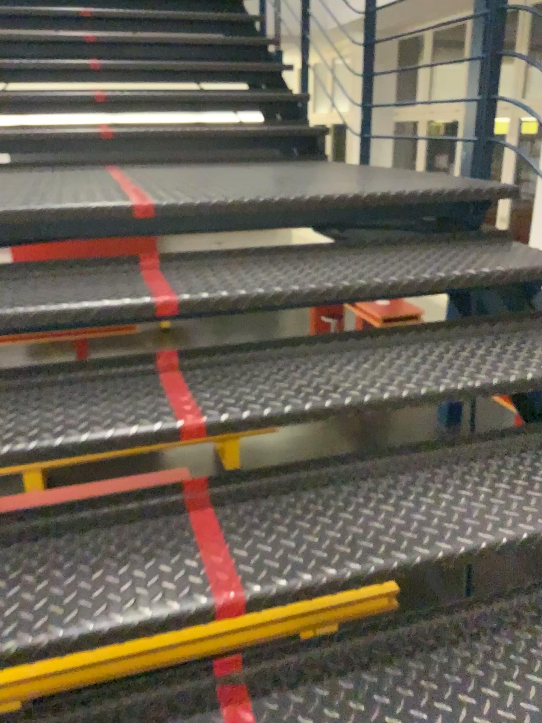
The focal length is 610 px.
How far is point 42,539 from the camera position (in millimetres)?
1118

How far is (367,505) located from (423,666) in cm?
29

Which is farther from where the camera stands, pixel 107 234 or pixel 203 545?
pixel 107 234

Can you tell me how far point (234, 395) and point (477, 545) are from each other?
55cm

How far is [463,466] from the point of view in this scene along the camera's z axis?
1.34 m

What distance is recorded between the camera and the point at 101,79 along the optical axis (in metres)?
3.44

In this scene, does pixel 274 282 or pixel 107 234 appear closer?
pixel 274 282

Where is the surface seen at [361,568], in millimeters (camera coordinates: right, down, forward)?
(157, 367, 1042)

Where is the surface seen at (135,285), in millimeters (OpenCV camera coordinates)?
(-331, -168, 1497)

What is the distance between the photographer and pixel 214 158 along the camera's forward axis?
118 inches

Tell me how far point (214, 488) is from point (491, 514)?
55 cm

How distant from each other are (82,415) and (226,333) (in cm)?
47

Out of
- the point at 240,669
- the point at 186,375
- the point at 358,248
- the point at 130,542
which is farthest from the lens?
the point at 358,248

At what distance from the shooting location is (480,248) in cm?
177

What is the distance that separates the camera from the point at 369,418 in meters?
1.33

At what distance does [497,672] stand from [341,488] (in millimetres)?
418

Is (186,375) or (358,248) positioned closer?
(186,375)

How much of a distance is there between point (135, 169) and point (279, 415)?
1626mm

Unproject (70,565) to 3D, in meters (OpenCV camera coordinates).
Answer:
(-0.34, 0.36, 1.05)

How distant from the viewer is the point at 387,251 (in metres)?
1.72

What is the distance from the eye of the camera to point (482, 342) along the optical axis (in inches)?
61.4

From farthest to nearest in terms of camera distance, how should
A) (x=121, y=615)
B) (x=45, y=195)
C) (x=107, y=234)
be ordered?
(x=45, y=195) → (x=107, y=234) → (x=121, y=615)

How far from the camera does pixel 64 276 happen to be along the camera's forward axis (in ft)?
5.07
